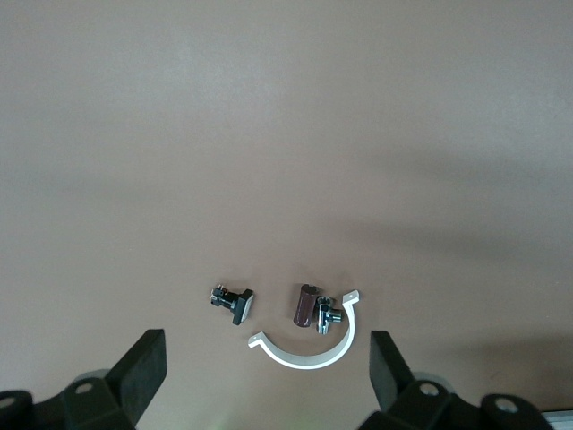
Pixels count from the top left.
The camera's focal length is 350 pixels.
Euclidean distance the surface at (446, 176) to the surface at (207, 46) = 373 millimetres
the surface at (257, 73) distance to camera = 469 millimetres
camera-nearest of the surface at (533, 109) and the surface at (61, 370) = The surface at (533, 109)
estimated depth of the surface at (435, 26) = 432 millimetres
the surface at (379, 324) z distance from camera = 556 millimetres
